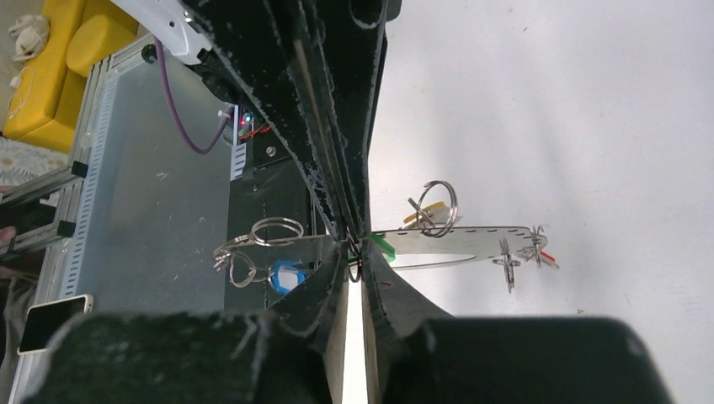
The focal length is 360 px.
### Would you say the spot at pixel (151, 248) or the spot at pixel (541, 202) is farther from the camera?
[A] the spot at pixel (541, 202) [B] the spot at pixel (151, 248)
[B]

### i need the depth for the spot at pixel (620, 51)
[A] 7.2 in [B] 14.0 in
[B]

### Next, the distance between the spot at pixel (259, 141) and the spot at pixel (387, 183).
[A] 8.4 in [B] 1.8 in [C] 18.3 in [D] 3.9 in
[A]

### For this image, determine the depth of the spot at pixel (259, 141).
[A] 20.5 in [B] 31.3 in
[A]

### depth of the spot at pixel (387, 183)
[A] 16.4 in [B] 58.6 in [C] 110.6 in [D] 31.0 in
[A]

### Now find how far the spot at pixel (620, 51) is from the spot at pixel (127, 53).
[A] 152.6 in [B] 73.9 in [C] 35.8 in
[C]

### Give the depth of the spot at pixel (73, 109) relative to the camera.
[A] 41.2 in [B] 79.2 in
[B]

